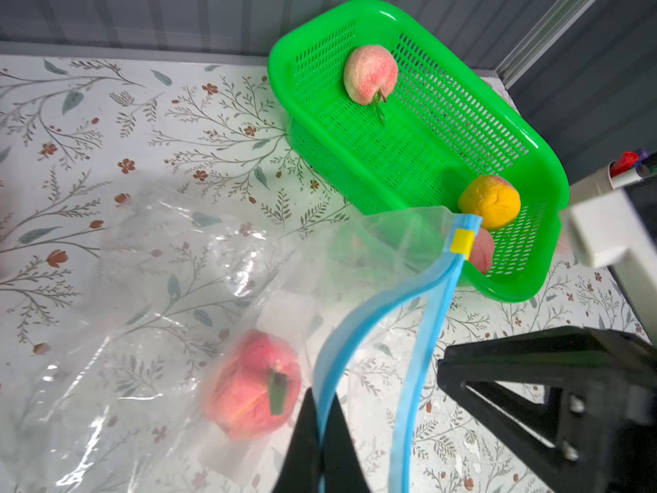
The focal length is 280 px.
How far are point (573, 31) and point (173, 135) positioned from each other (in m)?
0.740

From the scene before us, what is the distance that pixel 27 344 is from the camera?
0.224 m

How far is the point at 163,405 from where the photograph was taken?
240mm

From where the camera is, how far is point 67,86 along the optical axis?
0.305 meters

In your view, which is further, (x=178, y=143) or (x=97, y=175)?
(x=178, y=143)

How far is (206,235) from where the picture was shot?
300 millimetres

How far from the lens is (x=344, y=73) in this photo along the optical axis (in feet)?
1.281

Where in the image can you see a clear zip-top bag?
(168, 273)

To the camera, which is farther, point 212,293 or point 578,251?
point 212,293

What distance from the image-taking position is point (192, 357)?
0.259 m

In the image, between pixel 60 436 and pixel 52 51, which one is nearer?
pixel 60 436

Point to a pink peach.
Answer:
[253,384]

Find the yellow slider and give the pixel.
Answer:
(462, 240)

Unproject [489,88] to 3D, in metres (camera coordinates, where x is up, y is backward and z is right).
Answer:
(0.205, -0.386, 0.222)

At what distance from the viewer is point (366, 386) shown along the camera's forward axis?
11.79 inches

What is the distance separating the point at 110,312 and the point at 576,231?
0.339 metres

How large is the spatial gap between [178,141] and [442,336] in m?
0.393

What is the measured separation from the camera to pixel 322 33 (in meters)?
0.325

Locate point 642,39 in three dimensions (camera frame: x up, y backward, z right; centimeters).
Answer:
(32.1, -46.5, 52.0)
